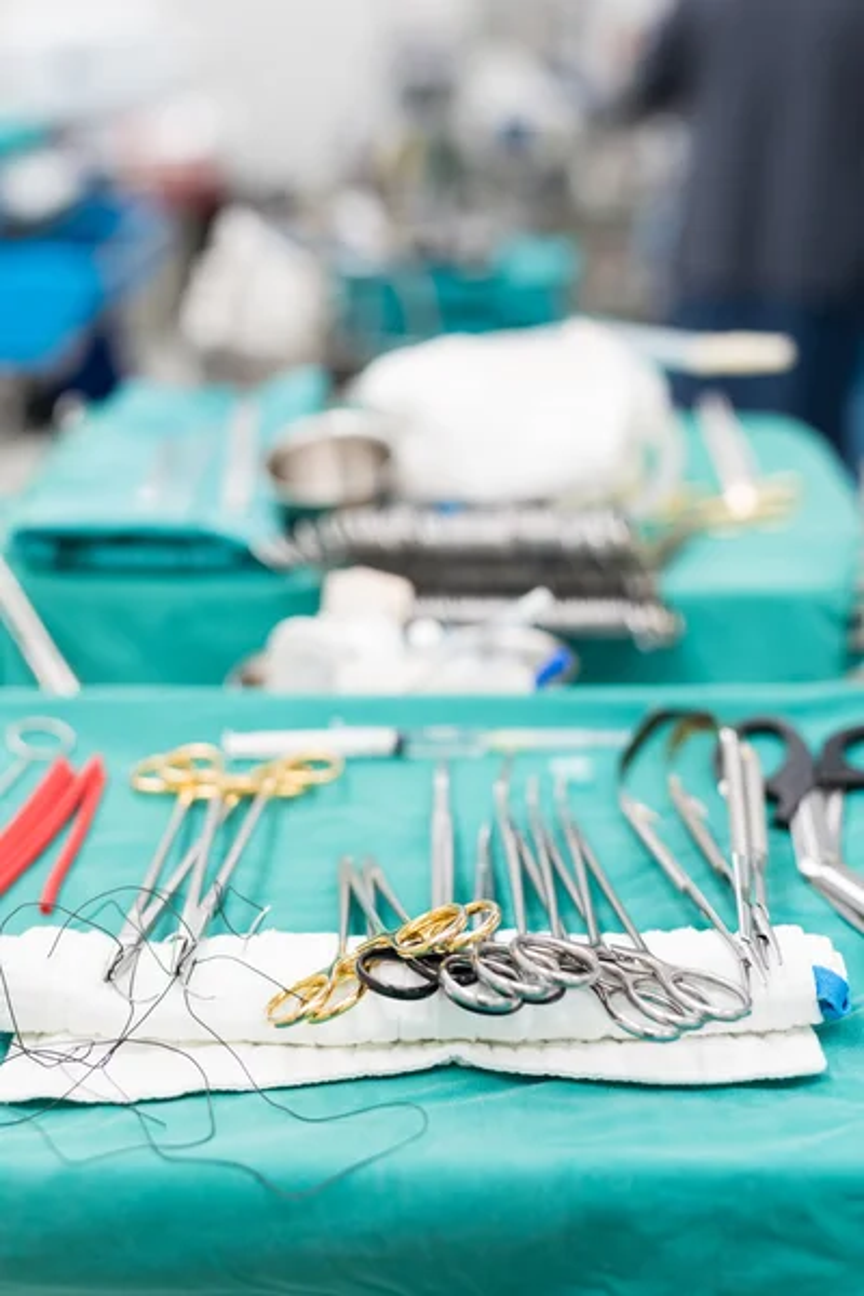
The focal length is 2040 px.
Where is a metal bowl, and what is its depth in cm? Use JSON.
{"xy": [331, 461], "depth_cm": 171.3}
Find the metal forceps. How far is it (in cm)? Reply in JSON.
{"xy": [677, 869], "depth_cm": 116.7}
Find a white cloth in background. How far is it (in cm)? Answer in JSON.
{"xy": [530, 420], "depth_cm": 168.2}
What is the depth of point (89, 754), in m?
1.30
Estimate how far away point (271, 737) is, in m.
1.31
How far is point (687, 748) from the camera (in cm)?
130.6
